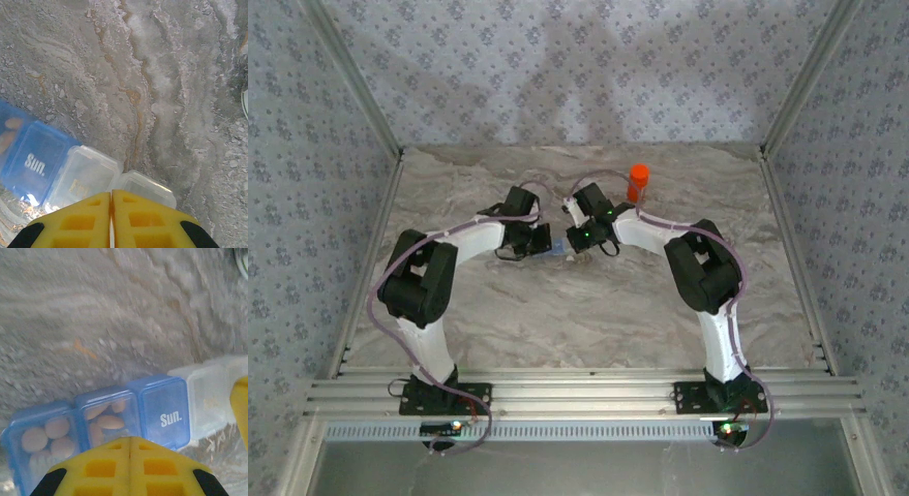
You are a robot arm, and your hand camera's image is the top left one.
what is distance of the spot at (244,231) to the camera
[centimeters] 10.9
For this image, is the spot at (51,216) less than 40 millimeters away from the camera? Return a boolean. False
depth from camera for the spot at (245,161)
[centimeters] 11.2
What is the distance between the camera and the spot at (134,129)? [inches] 4.7
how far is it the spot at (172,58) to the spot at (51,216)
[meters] 0.103
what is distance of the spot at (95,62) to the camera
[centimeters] 12.6
